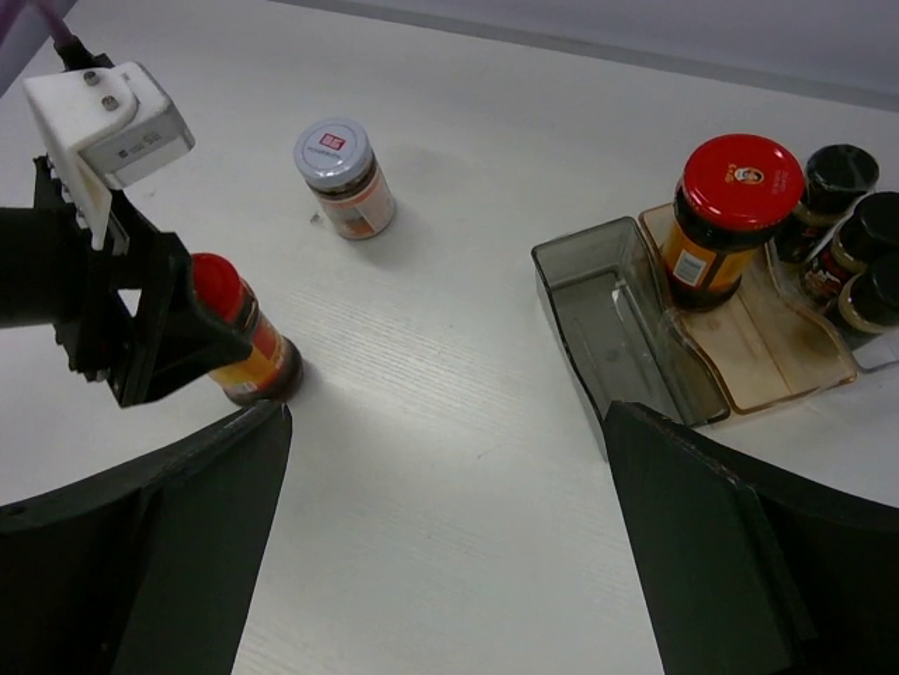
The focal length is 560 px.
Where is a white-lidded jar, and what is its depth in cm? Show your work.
Location: (335, 158)
Opposite edges: (317, 122), (374, 235)
Size in the image = sqrt((374 - 317)**2 + (235 - 122)**2) = 127 px
True size ~ 10.5 cm
Distance = focal length * true size / size in the image = 560 * 10.5 / 127 = 46.3 cm
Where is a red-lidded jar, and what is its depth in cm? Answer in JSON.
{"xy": [740, 183], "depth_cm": 32.0}
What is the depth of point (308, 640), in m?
0.390
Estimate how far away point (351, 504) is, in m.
0.421
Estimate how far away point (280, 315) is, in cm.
49.2
